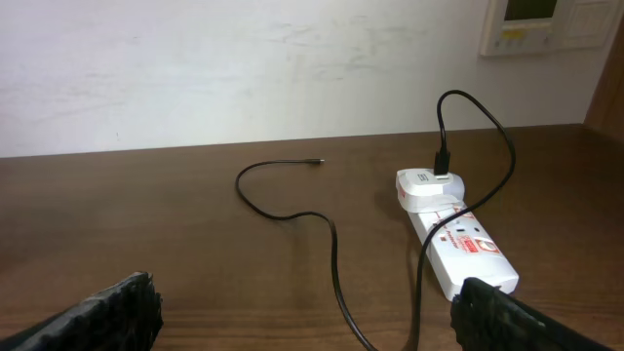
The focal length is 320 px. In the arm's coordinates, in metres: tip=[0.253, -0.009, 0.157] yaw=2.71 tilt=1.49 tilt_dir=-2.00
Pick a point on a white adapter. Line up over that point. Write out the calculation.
White adapter: pixel (464, 253)
Spot straight below the gripper: below the picture
Gap right in the picture: about 0.138 m
Gap up in the picture: about 0.161 m
Picture right, in the arm's axes = (cos(yaw), sin(yaw)) = (cos(2.71), sin(2.71)) = (-0.908, 0.418)
Picture up, in the arm's axes = (-sin(yaw), cos(yaw)) = (-0.418, -0.908)
Move = gap right * picture right + gap up * picture up = 0.138 * (-0.908, 0.418) + 0.161 * (-0.418, -0.908) = (-0.193, -0.089) m
Goal = tip + move = (0.253, -0.009) + (-0.193, -0.089) = (0.060, -0.098) m
Distance to move = sqrt((-0.193)^2 + (-0.089)^2) = 0.213 m
Lined up already (within 0.02 m)? 0.213 >= 0.02, so no
